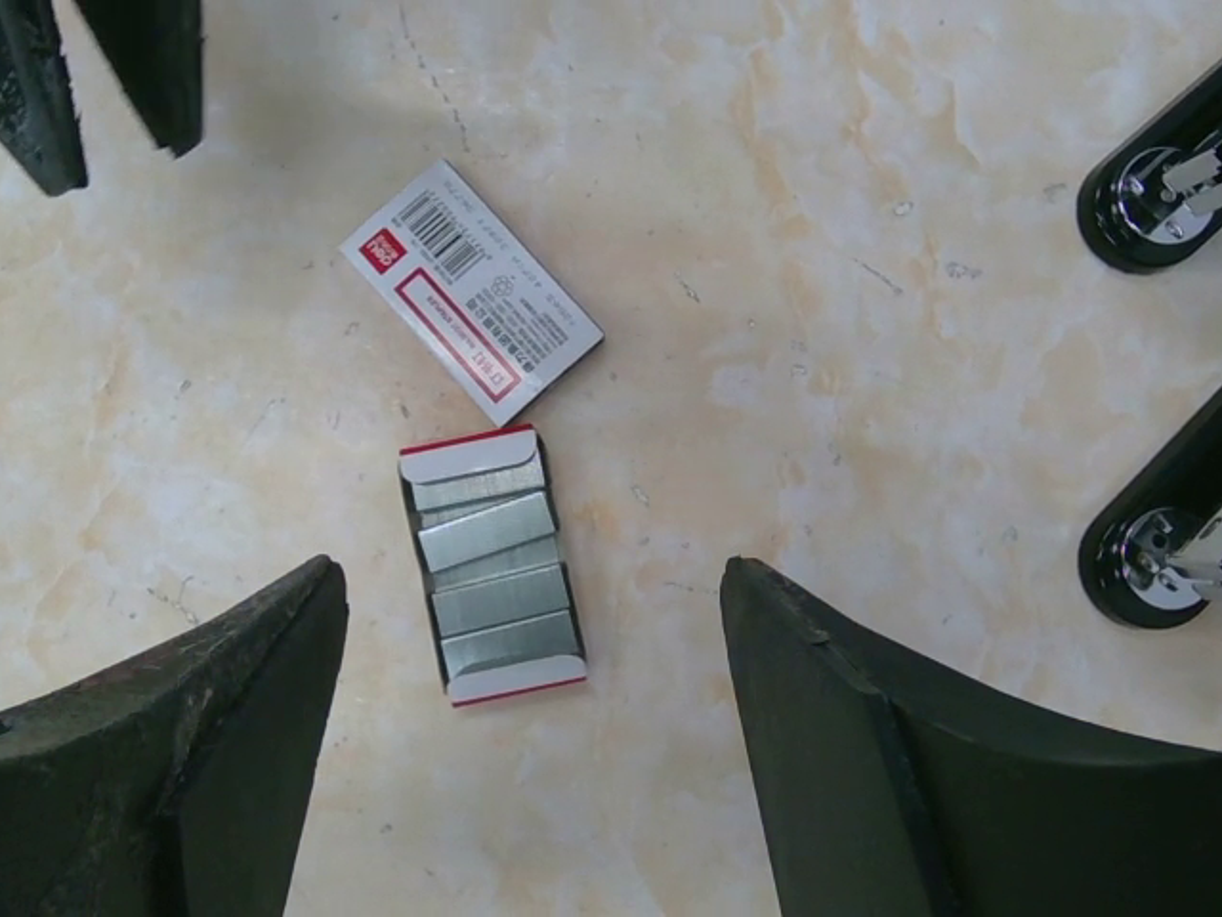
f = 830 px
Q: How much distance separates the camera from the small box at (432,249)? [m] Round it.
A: Around 0.23 m
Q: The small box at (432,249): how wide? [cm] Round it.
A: Around 4 cm
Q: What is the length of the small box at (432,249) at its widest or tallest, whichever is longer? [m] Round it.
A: Around 0.07 m
